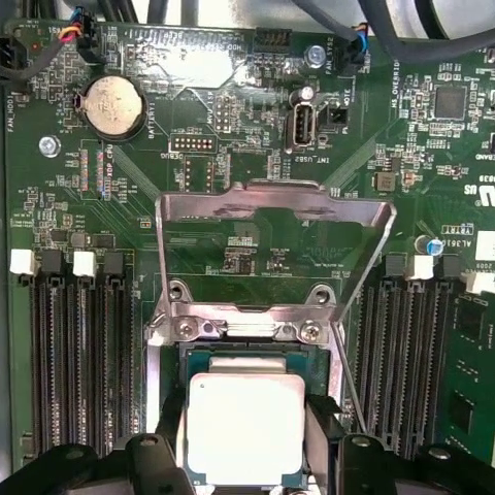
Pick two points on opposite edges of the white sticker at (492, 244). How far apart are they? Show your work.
Real size ≈ 1.1 cm
Opposite edges: (492, 260), (493, 231)
Apparent size = sqrt((493 - 492)^2 + (260 - 231)^2) = 29 px
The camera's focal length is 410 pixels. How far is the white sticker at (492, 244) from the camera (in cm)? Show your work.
Distance from the camera = focal length * real size / apparent size = 410 * 1.1 / 29 = 15.6 cm
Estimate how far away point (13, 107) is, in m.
0.15
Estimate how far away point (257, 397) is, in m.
0.15
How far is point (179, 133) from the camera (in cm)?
14.9
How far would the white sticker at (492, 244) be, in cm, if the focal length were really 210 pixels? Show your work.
Distance from the camera = focal length * real size / apparent size = 210 * 1.1 / 29 = 8.0 cm
